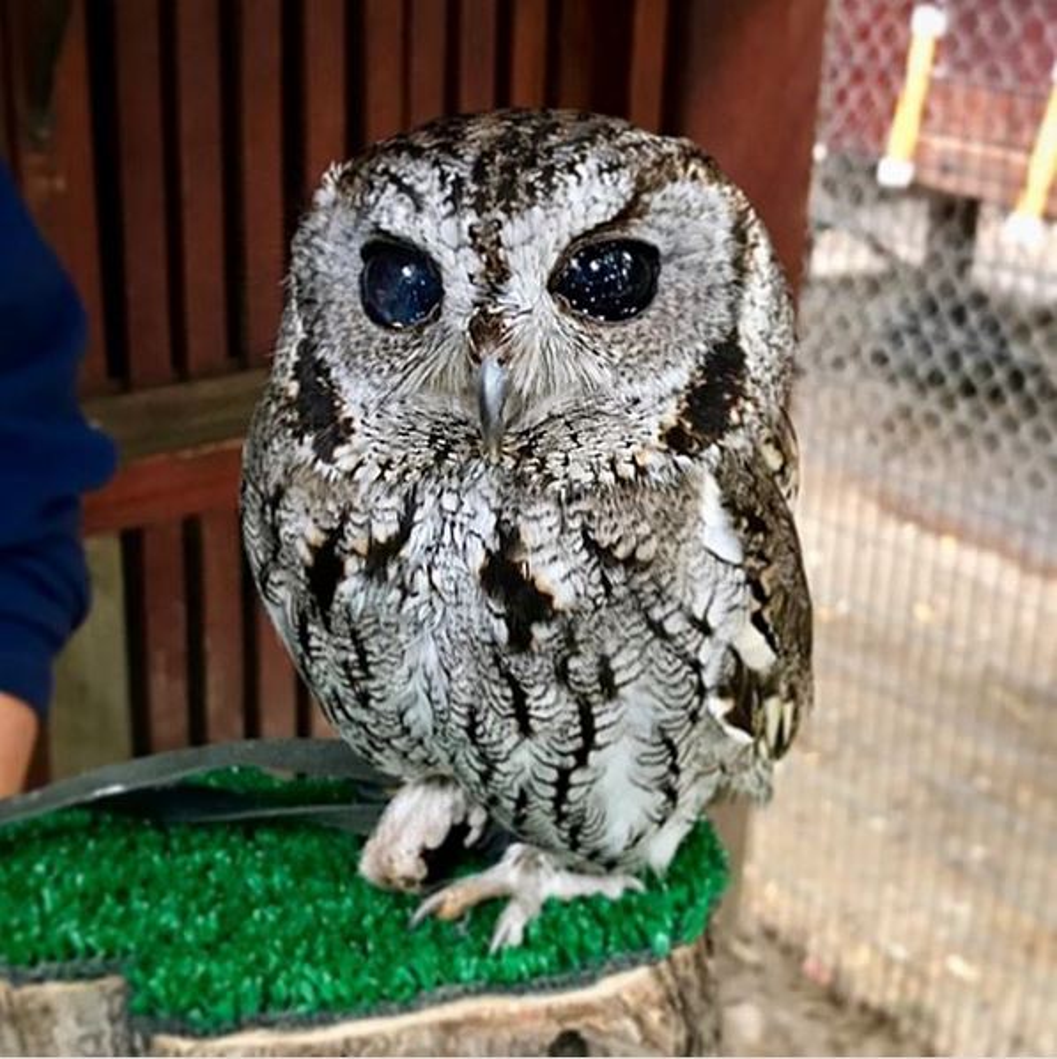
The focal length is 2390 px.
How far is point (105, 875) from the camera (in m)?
0.629
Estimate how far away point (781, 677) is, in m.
0.601
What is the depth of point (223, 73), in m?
0.803
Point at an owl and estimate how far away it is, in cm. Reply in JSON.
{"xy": [539, 494], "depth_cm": 53.9}
